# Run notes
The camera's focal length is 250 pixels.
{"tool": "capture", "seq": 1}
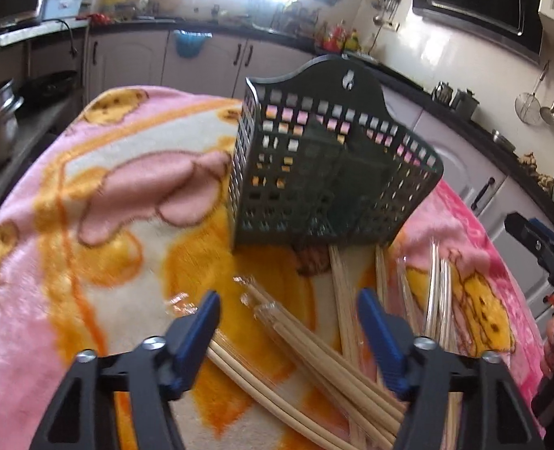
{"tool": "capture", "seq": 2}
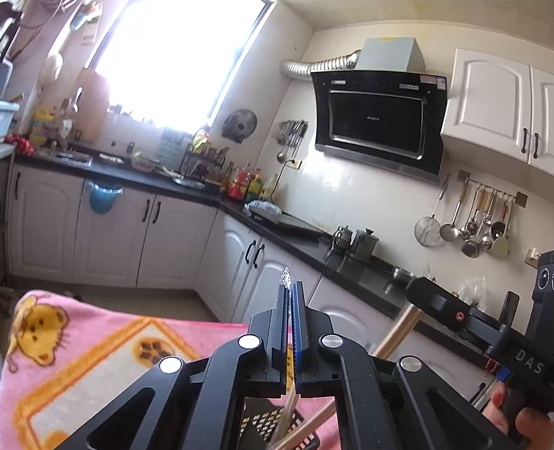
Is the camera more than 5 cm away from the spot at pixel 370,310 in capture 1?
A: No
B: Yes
B

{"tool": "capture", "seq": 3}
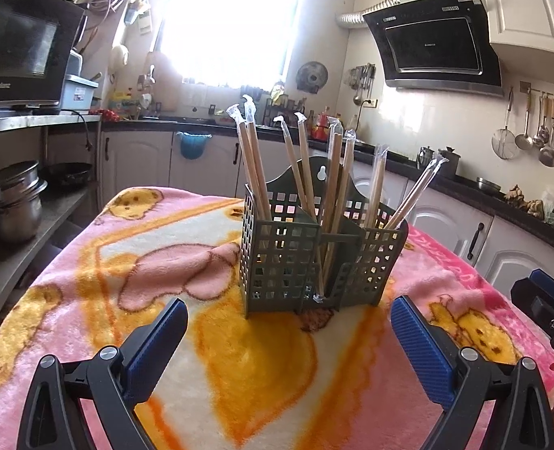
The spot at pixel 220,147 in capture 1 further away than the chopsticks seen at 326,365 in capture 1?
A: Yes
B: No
A

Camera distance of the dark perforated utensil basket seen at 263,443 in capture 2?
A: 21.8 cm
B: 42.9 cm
A

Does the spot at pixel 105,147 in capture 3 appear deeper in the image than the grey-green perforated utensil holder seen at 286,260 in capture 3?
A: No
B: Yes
B

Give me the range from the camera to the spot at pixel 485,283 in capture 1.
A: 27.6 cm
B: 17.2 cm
A

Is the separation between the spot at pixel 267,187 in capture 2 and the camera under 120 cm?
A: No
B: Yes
A

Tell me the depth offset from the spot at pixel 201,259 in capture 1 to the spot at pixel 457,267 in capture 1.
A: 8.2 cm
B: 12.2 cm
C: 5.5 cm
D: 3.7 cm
A

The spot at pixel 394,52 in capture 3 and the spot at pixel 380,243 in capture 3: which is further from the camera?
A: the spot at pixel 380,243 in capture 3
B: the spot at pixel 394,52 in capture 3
B

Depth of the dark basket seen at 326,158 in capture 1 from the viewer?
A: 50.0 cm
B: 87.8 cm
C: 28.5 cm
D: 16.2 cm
D

